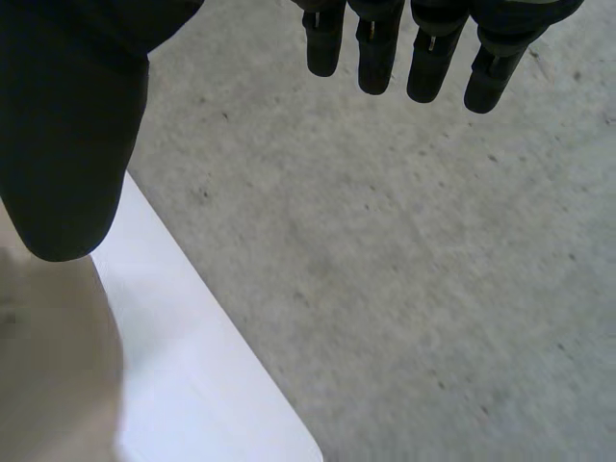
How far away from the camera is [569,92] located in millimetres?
512

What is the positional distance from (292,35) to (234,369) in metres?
0.46

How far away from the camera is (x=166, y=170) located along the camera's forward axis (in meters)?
0.56

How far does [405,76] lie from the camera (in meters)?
0.52

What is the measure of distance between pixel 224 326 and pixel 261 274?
0.09m

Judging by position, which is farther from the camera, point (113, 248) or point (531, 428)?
point (531, 428)

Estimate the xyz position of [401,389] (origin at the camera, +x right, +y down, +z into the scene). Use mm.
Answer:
(146, 243, 569)

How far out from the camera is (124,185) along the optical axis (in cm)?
52.8

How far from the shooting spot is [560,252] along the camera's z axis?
53.3cm

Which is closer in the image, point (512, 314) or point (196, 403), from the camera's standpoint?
point (196, 403)

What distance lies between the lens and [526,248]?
1.759 feet

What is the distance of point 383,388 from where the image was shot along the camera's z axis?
22.48 inches

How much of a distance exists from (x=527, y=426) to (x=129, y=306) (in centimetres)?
58.4

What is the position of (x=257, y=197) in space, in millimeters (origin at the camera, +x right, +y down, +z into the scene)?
(-69, -44, 555)

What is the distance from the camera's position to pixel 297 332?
0.57 m

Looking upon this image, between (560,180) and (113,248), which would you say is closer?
(113,248)

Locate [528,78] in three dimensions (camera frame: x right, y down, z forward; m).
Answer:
(0.306, -0.204, 0.513)

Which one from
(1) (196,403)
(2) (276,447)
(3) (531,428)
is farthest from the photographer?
(3) (531,428)

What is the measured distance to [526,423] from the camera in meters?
0.56

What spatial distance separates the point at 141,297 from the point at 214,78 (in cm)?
32.4

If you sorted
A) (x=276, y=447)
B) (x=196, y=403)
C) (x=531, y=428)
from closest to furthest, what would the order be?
(x=196, y=403) < (x=276, y=447) < (x=531, y=428)

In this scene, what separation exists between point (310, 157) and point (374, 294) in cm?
22.0

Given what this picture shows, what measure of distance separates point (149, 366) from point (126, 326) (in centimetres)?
4.3
